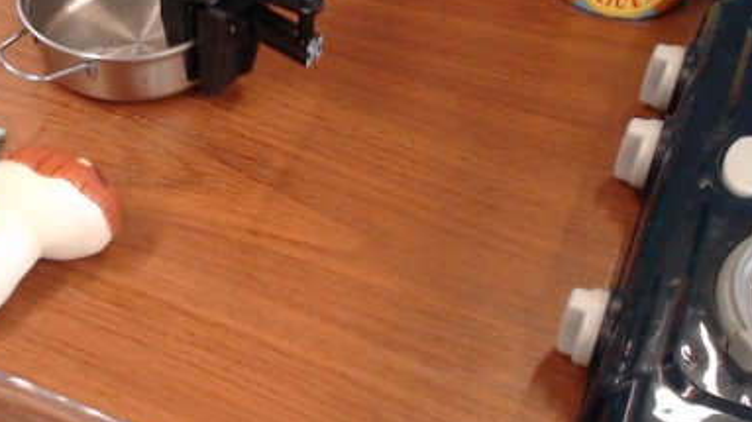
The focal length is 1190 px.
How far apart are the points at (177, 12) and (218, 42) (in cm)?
2.2
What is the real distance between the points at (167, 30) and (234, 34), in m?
0.038
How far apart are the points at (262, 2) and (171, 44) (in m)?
0.048
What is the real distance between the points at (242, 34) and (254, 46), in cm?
2.8
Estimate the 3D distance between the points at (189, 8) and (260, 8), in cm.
3.1
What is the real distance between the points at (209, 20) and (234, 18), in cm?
1.3
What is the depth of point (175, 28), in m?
0.495
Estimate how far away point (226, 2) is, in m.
0.473
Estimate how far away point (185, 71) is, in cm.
51.2
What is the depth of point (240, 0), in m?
0.472
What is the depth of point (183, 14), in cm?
48.8
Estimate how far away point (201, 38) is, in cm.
50.8
